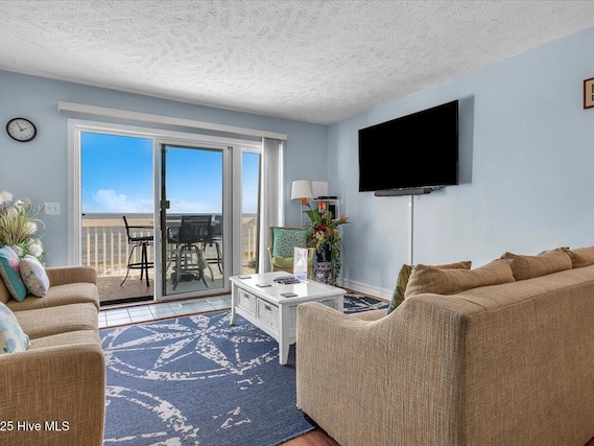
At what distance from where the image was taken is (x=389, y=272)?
167 inches

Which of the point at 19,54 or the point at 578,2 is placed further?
the point at 19,54

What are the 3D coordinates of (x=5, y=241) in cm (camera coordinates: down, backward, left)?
(17, -319, 261)

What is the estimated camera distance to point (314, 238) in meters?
4.55

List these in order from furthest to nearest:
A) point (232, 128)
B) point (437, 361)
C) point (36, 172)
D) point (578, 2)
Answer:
point (232, 128) → point (36, 172) → point (578, 2) → point (437, 361)

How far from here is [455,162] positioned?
11.0 ft

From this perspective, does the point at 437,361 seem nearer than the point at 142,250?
Yes

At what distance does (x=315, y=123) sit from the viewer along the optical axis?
208 inches

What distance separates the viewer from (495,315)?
1.05 metres

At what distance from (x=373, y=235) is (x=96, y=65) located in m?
3.52

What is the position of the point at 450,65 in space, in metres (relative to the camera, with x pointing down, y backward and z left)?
(-1.47, -3.17, -1.43)

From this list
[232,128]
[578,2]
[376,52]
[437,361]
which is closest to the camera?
[437,361]

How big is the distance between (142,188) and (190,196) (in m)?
1.72

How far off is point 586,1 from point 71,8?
3384 mm

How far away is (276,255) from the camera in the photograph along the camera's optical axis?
4.55 metres

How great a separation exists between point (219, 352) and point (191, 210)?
231 centimetres

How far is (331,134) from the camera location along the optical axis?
5.33 m

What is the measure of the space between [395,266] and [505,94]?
7.05ft

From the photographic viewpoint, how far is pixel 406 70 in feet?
10.8

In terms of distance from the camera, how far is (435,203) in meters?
3.69

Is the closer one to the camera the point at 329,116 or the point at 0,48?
the point at 0,48

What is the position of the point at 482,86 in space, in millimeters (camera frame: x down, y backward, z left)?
(-1301, -3223, -1770)

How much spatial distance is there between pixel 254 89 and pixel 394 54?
61.8 inches
